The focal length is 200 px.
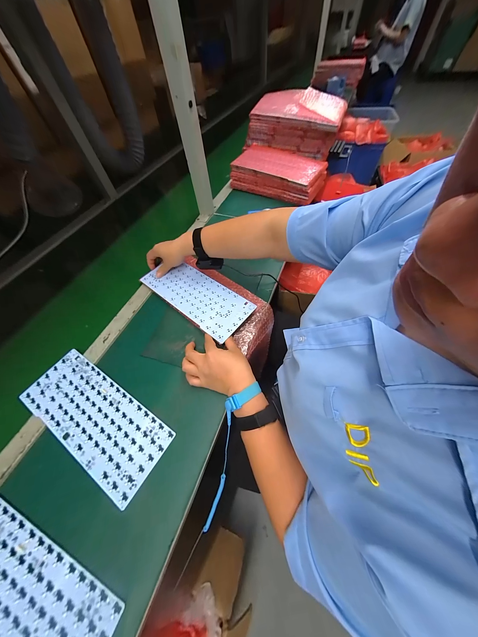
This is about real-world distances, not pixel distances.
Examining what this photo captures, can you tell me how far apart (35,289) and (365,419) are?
3.384ft

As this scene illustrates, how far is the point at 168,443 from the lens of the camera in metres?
0.345

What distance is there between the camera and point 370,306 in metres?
0.214

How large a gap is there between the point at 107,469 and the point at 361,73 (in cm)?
267.5

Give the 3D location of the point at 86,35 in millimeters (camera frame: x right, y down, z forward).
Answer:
(-555, -1026, 729)

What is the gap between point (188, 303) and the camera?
48.9cm

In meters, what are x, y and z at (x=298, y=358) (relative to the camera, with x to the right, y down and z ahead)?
(0.084, 0.056, 0.283)

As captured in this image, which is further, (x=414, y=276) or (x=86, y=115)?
(x=86, y=115)

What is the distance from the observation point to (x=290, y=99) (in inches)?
28.81

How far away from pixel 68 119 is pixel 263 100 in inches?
26.11

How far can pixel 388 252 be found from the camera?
22.9cm

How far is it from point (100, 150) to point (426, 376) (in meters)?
1.139

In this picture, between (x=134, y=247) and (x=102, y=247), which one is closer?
(x=134, y=247)

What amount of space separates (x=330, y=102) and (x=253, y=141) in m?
0.290

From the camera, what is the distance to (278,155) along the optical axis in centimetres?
75.3

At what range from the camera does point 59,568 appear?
0.897ft

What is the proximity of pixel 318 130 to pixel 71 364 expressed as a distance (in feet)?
3.371

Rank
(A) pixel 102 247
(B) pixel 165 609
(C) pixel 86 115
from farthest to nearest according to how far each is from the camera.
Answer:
(A) pixel 102 247
(C) pixel 86 115
(B) pixel 165 609

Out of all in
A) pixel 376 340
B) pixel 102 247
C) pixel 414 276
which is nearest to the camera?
pixel 414 276

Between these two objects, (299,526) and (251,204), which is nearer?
(299,526)

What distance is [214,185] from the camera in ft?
2.868

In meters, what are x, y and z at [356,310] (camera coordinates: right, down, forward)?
(0.134, -0.009, 0.228)

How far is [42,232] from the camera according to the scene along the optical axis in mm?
789
